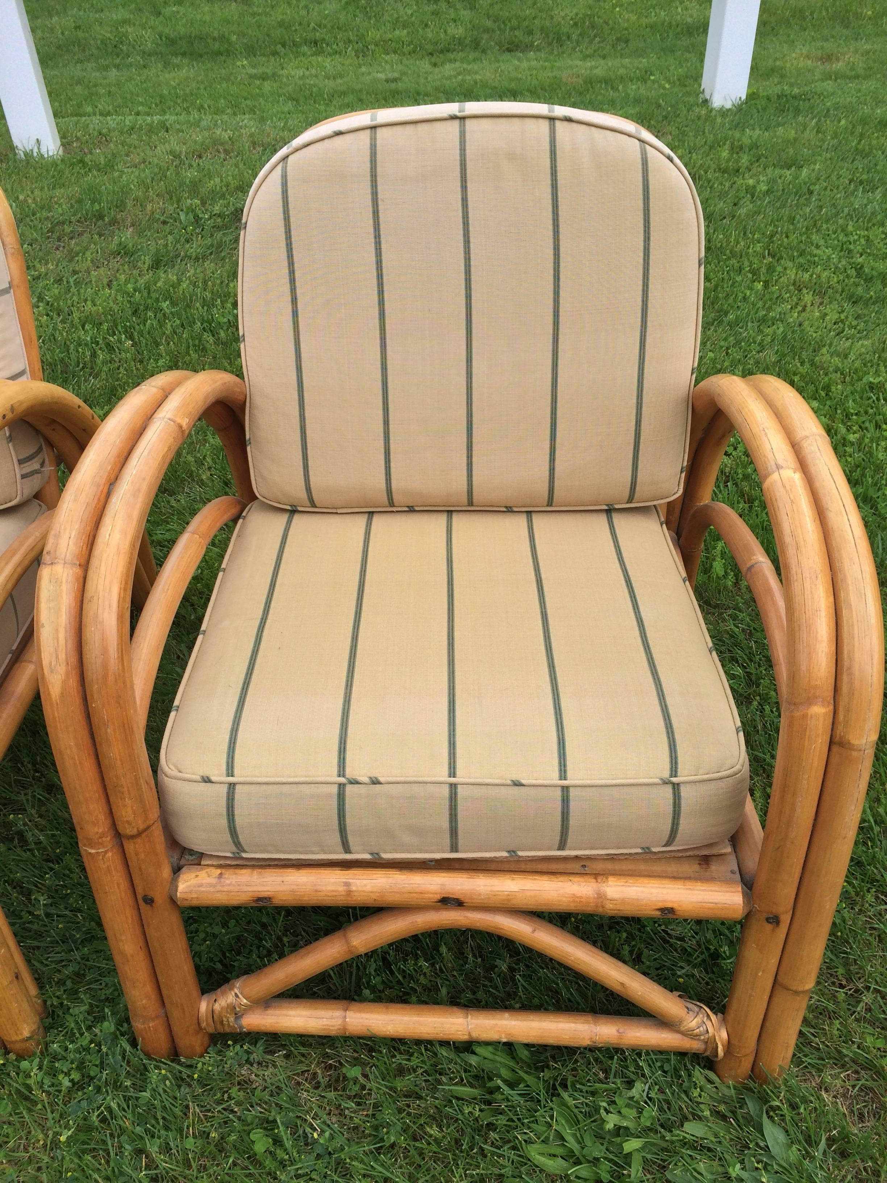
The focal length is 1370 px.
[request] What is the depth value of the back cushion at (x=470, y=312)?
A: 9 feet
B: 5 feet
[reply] B: 5 feet
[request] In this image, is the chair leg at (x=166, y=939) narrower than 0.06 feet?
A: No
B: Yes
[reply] A: No
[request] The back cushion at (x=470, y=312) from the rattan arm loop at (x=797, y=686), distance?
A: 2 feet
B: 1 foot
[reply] A: 2 feet
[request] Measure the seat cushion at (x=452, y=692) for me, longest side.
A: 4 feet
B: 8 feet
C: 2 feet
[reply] C: 2 feet
